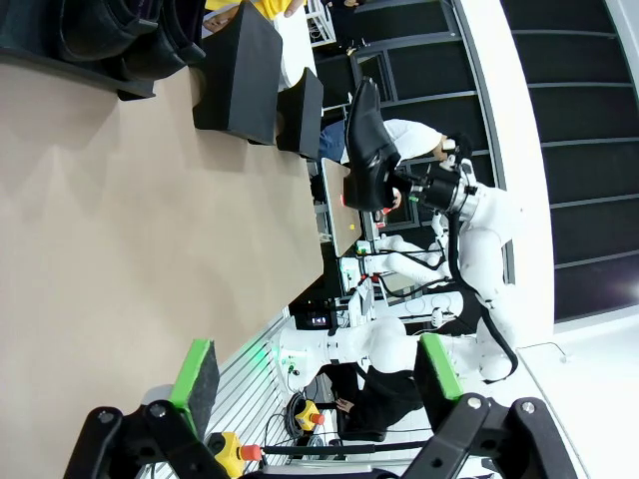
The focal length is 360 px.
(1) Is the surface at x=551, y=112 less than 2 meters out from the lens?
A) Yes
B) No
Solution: B
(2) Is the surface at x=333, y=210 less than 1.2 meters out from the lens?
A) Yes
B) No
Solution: B
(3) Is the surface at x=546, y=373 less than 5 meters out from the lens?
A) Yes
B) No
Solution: A
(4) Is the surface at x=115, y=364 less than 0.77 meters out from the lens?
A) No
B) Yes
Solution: B
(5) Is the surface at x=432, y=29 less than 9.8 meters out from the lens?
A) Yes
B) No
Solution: A
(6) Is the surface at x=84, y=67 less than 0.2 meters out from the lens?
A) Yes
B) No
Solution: B
